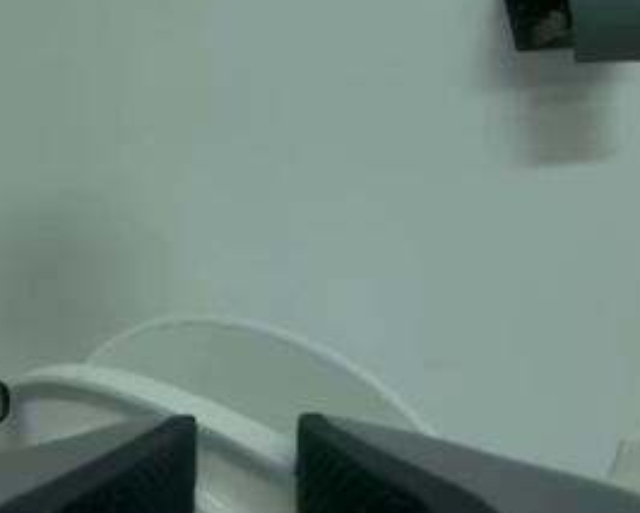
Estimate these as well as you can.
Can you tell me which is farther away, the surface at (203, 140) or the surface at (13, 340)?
Looks like the surface at (13, 340).
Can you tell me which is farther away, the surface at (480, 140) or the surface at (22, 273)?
Looks like the surface at (22, 273).
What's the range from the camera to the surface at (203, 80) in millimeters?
Around 416 millimetres.
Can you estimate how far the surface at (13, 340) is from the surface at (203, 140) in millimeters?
Close to 562 millimetres.
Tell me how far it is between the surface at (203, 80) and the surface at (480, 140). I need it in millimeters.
Just about 352 millimetres.
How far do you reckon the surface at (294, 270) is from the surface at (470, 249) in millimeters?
I'd say 226 millimetres.
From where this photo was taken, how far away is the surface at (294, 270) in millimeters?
The depth is 478 millimetres.
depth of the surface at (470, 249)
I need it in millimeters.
Maybe 460 millimetres.
